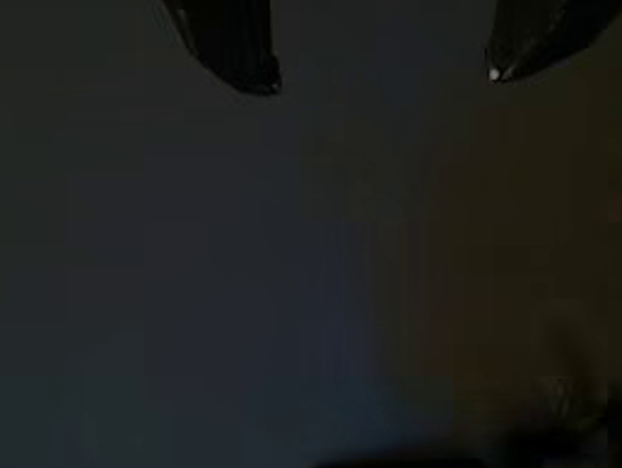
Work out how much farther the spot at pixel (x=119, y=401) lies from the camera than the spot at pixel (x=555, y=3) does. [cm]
23.4 cm
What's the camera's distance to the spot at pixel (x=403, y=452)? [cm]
33.9 cm
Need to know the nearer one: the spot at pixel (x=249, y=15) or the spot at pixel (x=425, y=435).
The spot at pixel (x=249, y=15)
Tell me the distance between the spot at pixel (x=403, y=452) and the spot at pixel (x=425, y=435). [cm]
1.0 cm
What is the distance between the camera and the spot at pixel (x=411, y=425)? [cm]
34.4 cm
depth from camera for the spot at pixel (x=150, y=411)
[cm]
32.7 cm
